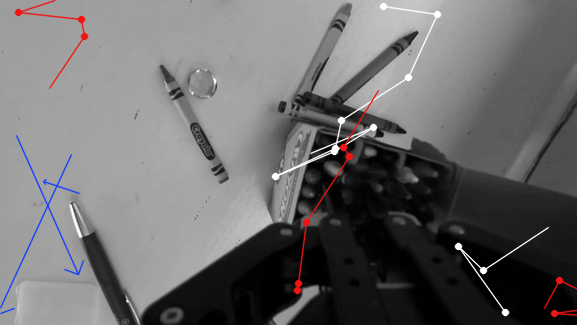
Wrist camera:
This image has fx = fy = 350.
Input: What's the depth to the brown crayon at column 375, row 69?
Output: approximately 261 millimeters
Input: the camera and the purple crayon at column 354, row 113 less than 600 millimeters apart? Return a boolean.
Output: true
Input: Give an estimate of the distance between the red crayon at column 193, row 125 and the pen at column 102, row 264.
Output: approximately 119 millimeters
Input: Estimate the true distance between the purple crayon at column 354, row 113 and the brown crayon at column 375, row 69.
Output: approximately 37 millimeters
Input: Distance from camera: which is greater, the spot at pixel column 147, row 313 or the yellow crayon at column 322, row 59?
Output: the yellow crayon at column 322, row 59
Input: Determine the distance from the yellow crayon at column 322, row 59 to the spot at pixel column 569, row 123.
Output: approximately 231 millimeters
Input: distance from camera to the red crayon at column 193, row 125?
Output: approximately 244 millimeters
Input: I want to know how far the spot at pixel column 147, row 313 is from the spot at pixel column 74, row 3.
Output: approximately 220 millimeters
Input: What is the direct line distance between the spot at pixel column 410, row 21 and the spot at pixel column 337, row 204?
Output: approximately 187 millimeters
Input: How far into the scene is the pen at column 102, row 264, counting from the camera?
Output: approximately 251 millimeters
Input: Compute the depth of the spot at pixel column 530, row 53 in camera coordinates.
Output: approximately 288 millimeters
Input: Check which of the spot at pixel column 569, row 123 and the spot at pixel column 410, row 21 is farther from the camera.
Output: the spot at pixel column 569, row 123
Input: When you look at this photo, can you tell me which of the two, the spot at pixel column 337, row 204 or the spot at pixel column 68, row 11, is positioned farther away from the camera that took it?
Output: the spot at pixel column 68, row 11
